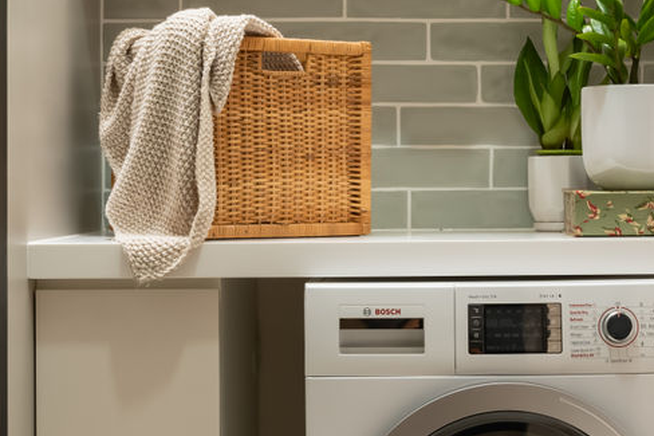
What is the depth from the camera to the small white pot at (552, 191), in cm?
214.3
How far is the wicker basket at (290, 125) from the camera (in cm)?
184.9
